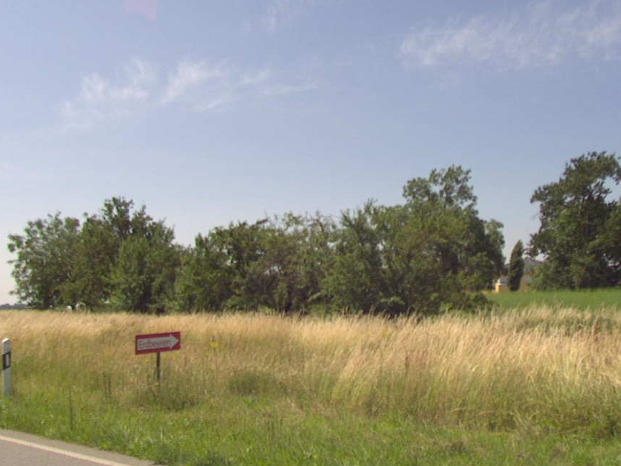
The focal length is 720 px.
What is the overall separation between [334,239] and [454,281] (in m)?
4.24

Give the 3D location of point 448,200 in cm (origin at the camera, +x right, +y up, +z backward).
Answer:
(1420, 312, -7439)

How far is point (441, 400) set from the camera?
9050mm

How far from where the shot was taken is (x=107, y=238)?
43.4 meters

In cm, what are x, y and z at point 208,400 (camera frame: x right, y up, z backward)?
(-157, -251, -1088)

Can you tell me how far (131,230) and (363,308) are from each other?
25669 millimetres

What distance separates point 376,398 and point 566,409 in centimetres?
294

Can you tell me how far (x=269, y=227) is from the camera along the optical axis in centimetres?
3001

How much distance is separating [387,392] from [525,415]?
212 centimetres

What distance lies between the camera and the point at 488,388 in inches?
330

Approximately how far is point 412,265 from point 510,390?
12689mm

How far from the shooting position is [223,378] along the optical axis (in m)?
13.7

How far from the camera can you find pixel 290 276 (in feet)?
83.0

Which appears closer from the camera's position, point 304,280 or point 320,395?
point 320,395

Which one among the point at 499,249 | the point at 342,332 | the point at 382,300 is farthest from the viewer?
the point at 499,249

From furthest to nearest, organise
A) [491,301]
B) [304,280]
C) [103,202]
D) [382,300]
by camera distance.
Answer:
[103,202]
[304,280]
[491,301]
[382,300]

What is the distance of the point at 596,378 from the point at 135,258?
111 feet

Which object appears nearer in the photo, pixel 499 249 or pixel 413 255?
pixel 413 255

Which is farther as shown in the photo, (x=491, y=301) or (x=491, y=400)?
(x=491, y=301)

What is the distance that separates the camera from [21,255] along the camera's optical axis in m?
52.4

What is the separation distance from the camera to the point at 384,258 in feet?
83.5

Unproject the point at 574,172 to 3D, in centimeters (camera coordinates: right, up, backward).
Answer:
(2132, 473, -5834)

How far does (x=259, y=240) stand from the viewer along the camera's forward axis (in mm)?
29482
